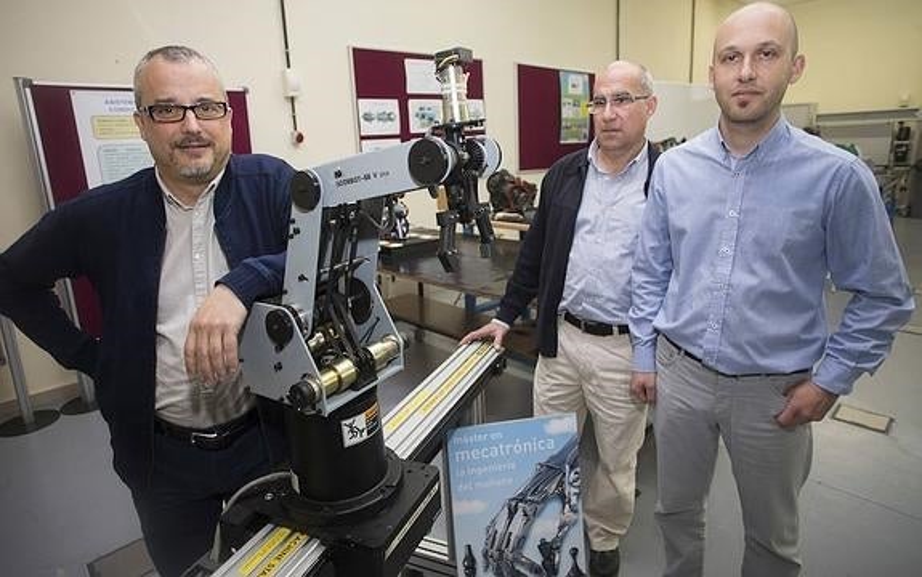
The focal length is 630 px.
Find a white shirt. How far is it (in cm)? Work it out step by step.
Pixel: (178, 310)
Edges: (159, 175), (194, 425)
Apparent size = sqrt((194 - 159)^2 + (425 - 175)^2) = 252 px
True size: about 44.9 cm
Distance = focal length * true size / apparent size = 630 * 44.9 / 252 = 112.2 cm
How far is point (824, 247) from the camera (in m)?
1.220
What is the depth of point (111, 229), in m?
1.118
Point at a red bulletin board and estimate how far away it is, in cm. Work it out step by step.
Pixel: (69, 156)
Edges: (79, 319), (114, 88)
Apparent size = sqrt((114 - 79)^2 + (319 - 88)^2) = 234 px
True size: about 93.0 cm
Distance = focal length * true size / apparent size = 630 * 93.0 / 234 = 250.4 cm
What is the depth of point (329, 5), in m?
3.391
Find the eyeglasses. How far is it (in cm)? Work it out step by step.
Pixel: (181, 111)
Edges: (140, 111), (226, 109)
Apparent size = sqrt((226 - 140)^2 + (111 - 109)^2) = 86 px
True size: about 14.6 cm
Distance = focal length * true size / apparent size = 630 * 14.6 / 86 = 107.0 cm
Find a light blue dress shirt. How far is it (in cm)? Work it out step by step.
Pixel: (768, 258)
Edges: (643, 226), (913, 303)
Apparent size = sqrt((913 - 643)^2 + (303 - 226)^2) = 281 px
True size: about 55.3 cm
Distance = focal length * true size / apparent size = 630 * 55.3 / 281 = 124.0 cm
